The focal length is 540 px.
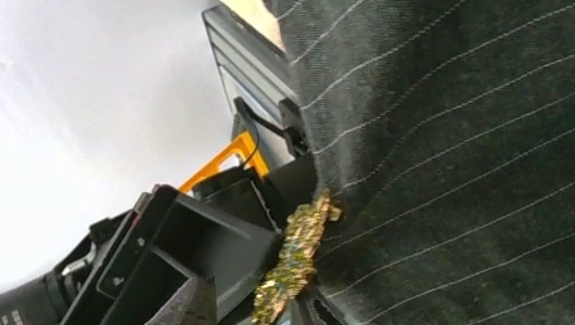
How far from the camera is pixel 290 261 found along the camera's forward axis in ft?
0.485

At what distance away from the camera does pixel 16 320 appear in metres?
0.270

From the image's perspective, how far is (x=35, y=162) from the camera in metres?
0.678

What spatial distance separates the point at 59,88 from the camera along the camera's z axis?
0.645 meters

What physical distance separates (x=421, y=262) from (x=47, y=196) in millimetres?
660

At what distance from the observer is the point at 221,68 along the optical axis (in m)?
0.717

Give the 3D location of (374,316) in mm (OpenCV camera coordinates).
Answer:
(25, 44, 152)

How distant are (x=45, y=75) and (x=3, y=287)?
327 mm

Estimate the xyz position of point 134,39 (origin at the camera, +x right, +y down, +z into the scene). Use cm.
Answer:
(-18.4, -14.7, 66.1)

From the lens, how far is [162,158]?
0.769 meters

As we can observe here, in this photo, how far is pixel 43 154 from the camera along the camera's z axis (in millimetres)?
678

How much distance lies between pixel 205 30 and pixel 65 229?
0.338 metres

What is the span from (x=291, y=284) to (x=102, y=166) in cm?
64.3

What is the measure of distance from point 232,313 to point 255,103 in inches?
19.73

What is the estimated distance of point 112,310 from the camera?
205 mm

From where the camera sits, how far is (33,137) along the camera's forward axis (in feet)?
2.163

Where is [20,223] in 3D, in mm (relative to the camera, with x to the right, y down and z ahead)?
(-359, 83, 710)
